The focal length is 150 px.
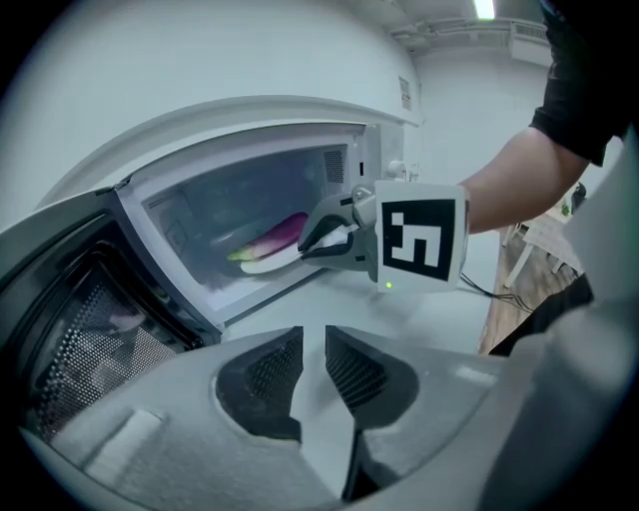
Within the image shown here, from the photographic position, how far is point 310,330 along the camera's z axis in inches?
8.53

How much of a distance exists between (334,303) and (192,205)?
1.359 feet

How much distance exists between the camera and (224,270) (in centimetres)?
28.1

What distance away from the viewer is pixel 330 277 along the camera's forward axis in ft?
0.978

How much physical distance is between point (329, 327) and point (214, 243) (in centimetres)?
42.1

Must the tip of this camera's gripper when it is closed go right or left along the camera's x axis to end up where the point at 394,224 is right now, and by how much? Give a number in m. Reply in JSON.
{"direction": "right", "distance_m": 0.049}

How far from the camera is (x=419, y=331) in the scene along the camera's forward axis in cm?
18.0

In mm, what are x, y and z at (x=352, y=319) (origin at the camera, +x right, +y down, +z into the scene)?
(59, 104, 220)

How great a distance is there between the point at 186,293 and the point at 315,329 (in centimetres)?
19.0

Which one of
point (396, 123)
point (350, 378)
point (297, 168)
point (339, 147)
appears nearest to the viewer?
point (350, 378)

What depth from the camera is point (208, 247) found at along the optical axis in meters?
0.361

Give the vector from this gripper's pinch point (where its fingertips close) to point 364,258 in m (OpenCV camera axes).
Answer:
(0.047, -0.047, 0.053)

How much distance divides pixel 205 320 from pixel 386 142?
1.301ft

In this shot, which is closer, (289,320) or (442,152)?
(289,320)

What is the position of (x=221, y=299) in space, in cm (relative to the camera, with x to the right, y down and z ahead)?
(-15.4, 7.7, 21.8)

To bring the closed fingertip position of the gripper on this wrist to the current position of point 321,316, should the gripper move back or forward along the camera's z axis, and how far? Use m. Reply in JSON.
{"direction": "forward", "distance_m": 0.123}

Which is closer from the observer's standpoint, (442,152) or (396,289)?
(396,289)

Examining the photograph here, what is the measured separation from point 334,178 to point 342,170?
2.8 centimetres

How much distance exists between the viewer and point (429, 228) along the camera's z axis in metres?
0.080

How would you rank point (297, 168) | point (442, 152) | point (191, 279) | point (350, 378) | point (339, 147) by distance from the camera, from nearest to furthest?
1. point (350, 378)
2. point (191, 279)
3. point (339, 147)
4. point (297, 168)
5. point (442, 152)

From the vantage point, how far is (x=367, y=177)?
0.823 feet

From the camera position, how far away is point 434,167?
231.3 cm

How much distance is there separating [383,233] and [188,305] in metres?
0.233

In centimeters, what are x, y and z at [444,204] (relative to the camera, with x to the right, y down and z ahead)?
(7.5, -2.8, 6.9)

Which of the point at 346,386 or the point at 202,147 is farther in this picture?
the point at 202,147

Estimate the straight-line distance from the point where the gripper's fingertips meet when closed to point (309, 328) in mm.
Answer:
128

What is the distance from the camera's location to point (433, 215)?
7.6cm
